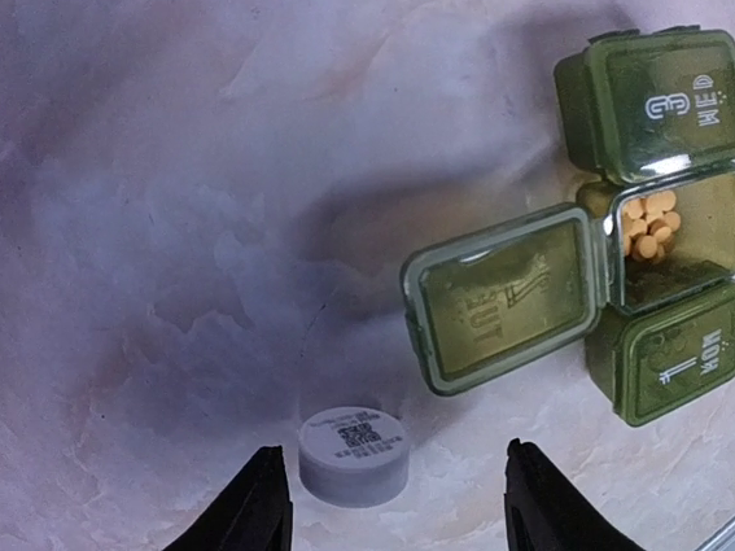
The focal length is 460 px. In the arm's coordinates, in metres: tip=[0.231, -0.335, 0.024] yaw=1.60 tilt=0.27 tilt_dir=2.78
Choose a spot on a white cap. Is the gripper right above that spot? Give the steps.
White cap: pixel (354, 459)
Where the gripper would land: (397, 467)
Offset right in the image ≈ -0.010 m
Offset up in the image ≈ 0.007 m
Image right, in the arm's axes = (cos(yaw), sin(yaw)) = (cos(1.60), sin(1.60)) = (-0.029, 1.000)
Image up, in the arm's axes = (-sin(yaw), cos(yaw)) = (-1.000, -0.029)
Move = offset right × image right + offset up × image up = -0.010 × (-0.029, 1.000) + 0.007 × (-1.000, -0.029) = (-0.007, -0.010) m
Goal = tip + move = (0.231, -0.335) + (-0.007, -0.010) = (0.224, -0.345) m
Length of the move = √((-0.007)² + (-0.010)²) = 0.012 m
Lined up (within 0.02 m)? 0.012 < 0.02, so yes
